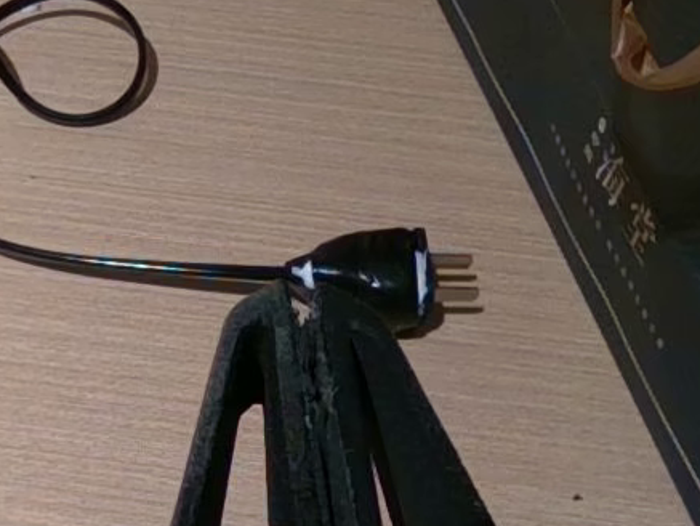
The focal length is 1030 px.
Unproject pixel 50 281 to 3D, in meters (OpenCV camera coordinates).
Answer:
(-0.097, 0.006, 0.325)

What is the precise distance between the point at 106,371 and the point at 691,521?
0.180 m

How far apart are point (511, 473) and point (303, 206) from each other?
11.5 centimetres

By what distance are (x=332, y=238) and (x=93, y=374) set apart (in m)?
0.086

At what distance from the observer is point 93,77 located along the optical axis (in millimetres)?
381

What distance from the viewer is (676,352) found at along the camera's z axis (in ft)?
1.036

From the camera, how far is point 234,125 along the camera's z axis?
37.7 cm

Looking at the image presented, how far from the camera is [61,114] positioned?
14.28 inches

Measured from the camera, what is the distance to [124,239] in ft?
1.115

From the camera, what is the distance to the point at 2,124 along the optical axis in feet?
1.184

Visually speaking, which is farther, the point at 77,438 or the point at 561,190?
the point at 561,190

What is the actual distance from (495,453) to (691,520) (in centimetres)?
6.0

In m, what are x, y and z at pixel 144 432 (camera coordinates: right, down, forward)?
(-0.061, 0.050, 0.299)

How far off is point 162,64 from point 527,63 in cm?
13.1

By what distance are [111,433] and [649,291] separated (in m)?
0.166

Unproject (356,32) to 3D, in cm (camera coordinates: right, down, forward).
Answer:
(0.0, -8.9, 41.8)

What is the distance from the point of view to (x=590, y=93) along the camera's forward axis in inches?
13.41

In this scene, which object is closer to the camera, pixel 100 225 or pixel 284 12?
pixel 100 225

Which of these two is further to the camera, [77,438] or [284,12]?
[284,12]

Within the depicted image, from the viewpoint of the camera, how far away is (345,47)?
0.412 m

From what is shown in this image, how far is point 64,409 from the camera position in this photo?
0.299 meters
